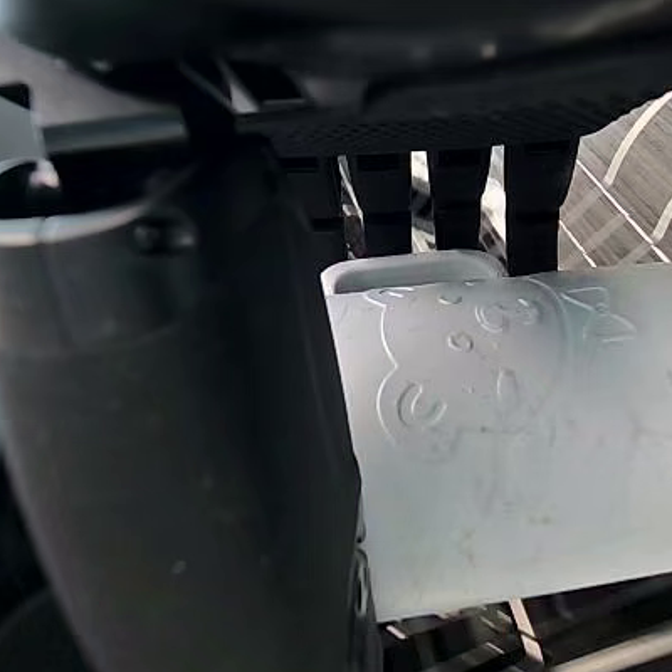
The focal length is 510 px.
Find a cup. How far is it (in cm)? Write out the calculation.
Position in the image: (565, 437)
Opposite edges: (544, 273), (595, 585)
Size in pixels = √((595 − 544)² + (585 − 273)²) = 316 px
True size ≈ 5.7 cm
Depth = focal length × true size ÷ size in pixels = 510 × 5.7 ÷ 316 = 9.2 cm
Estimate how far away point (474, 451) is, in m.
0.086
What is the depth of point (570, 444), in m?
0.089
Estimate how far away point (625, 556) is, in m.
0.089
